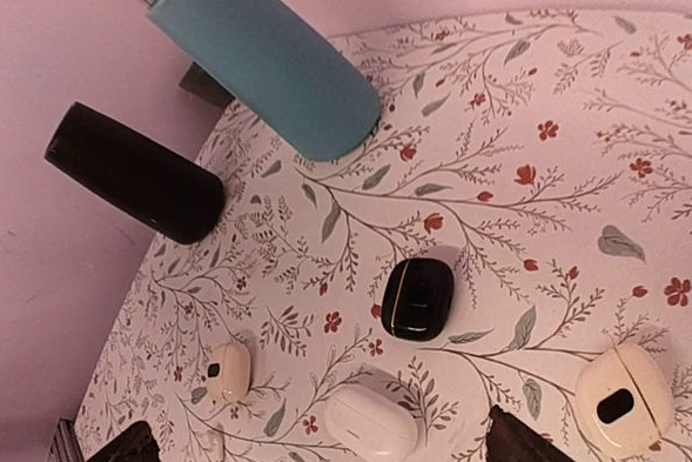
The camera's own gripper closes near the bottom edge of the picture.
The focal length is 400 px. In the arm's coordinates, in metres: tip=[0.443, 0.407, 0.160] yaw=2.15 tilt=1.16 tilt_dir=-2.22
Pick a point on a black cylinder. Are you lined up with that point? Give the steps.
Black cylinder: pixel (149, 182)
Where the gripper would land if it went straight down: (486, 448)
Offset right in the picture ≈ -0.267 m
Offset up in the picture ≈ 0.279 m
Picture right, in the arm's axes = (cos(yaw), sin(yaw)) = (cos(2.15), sin(2.15)) = (-0.547, 0.837)
Picture up, in the arm's axes = (-sin(yaw), cos(yaw)) = (-0.837, -0.547)
Move = offset right × picture right + offset up × picture up = -0.267 × (-0.547, 0.837) + 0.279 × (-0.837, -0.547) = (-0.087, -0.376) m
New position = tip + move = (0.443, 0.407) + (-0.087, -0.376) = (0.356, 0.031) m
Distance to move = √((-0.087)² + (-0.376)²) = 0.386 m
Lined up (within 0.02 m)? 0.386 ≥ 0.02, so no
